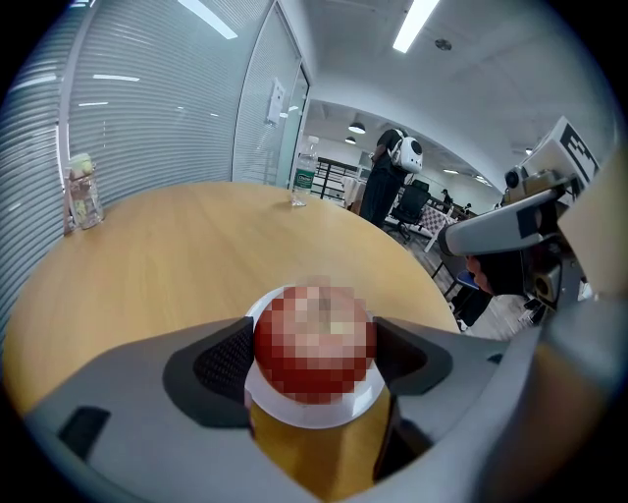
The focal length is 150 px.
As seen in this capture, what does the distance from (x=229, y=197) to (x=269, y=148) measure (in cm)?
153.7

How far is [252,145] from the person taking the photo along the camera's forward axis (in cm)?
118.5

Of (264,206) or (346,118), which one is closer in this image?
(264,206)

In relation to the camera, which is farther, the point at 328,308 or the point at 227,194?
the point at 227,194

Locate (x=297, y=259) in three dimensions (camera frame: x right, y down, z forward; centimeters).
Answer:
(-2.8, 1.6, 25.2)

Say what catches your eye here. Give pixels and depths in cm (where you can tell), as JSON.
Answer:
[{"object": "plate", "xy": [318, 414]}, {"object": "apple", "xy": [314, 344], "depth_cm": 5.9}]

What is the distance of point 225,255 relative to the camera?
217mm

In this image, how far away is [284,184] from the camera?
8.606 ft

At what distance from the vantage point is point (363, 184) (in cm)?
206.9

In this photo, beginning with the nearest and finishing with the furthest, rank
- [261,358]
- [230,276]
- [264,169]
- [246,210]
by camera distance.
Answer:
[261,358] → [230,276] → [246,210] → [264,169]

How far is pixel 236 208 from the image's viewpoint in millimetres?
373

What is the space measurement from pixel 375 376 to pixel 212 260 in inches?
10.04

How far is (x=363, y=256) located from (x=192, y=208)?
449mm

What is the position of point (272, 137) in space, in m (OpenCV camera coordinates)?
(-0.498, -1.354, 1.478)

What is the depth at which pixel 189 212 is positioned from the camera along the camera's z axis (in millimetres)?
303

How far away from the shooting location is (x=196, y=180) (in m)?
0.727

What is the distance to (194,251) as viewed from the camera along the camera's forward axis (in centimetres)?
20.5

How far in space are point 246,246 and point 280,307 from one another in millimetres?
209
